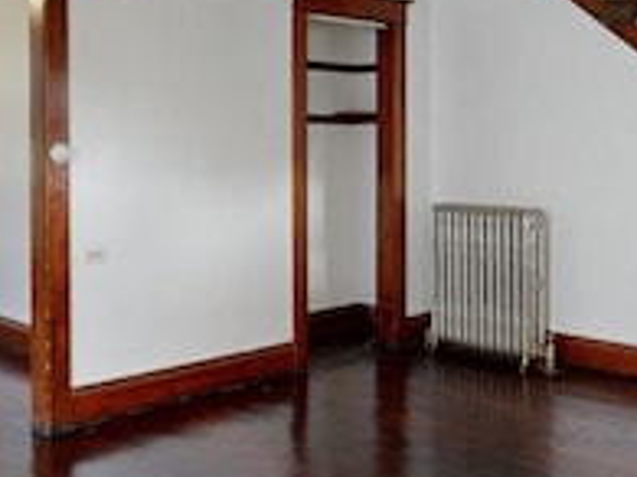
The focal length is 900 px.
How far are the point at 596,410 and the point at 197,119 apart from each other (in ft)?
8.36

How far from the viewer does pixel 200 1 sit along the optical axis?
15.6 ft

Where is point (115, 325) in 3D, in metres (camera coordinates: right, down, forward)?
(-0.98, 0.41, 4.56)

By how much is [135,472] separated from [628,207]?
10.0 ft

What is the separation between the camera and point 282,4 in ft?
16.9

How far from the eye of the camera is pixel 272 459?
13.1ft

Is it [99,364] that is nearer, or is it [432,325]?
[99,364]

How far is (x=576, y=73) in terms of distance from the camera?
5293mm

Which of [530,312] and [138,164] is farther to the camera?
[530,312]

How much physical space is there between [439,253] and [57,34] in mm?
2805

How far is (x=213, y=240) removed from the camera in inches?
196

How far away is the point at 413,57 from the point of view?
598cm

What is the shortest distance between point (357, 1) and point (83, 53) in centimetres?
193

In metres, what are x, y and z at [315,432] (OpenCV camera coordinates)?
(0.00, 0.88, 4.32)

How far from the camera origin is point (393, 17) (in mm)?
5784

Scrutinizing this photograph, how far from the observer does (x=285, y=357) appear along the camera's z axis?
5337mm

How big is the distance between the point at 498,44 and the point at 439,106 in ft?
2.03

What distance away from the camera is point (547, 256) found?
5.50 metres

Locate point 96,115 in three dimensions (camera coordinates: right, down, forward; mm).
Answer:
(-1066, -608, 4391)

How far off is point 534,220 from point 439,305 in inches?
34.2

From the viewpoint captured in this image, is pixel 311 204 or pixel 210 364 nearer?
pixel 210 364
